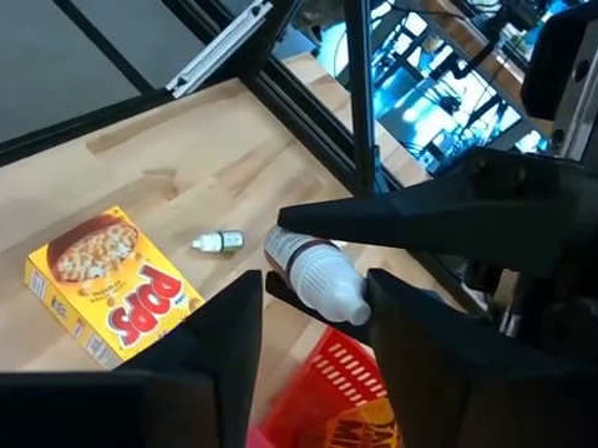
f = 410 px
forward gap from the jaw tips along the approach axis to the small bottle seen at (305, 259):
9 mm
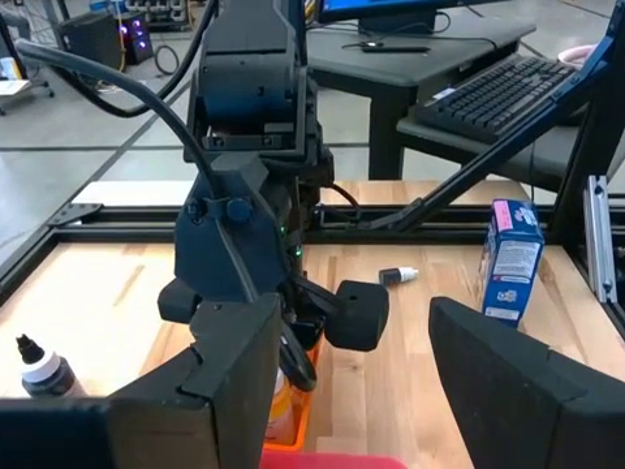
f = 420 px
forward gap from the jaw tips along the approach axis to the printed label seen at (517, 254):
280 mm
